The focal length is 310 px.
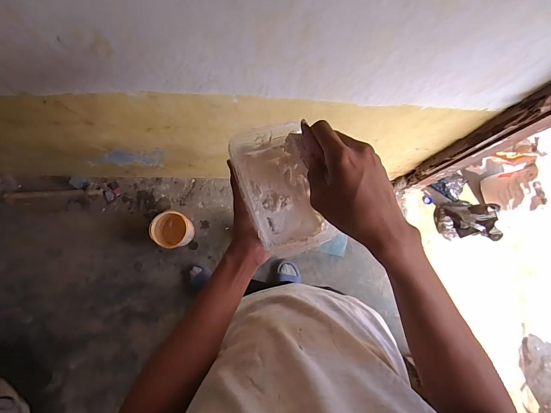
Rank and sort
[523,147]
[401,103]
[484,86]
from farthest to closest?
[523,147], [401,103], [484,86]

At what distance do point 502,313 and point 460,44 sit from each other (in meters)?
1.408

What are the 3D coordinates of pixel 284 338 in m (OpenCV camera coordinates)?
(0.011, 0.155, 0.361)

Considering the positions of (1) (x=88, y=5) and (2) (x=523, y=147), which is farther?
(2) (x=523, y=147)

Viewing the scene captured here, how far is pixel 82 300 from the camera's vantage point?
142.4 cm

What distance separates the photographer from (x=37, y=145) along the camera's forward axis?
3.702ft

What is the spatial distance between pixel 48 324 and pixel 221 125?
1297mm

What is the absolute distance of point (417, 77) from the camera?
65.0 centimetres

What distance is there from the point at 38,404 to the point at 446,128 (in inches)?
75.78

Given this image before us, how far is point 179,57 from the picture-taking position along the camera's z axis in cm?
59.5

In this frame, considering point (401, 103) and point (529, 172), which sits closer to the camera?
point (401, 103)

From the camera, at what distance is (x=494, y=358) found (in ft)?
4.882

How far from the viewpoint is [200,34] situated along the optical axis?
0.526 meters

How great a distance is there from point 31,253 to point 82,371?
0.590 meters

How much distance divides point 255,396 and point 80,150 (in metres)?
1.142

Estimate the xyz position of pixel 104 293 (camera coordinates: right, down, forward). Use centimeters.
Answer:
(-78.3, 40.2, 141.2)

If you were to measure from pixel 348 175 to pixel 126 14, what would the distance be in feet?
1.495

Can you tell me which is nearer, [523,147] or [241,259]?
[241,259]

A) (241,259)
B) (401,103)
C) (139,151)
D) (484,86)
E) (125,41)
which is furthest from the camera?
(139,151)

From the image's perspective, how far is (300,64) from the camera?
2.001ft

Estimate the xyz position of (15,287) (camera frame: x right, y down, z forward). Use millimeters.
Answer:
(-1204, 376, 1426)

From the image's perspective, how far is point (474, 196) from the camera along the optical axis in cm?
150.0

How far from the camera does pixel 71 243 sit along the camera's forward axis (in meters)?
1.457
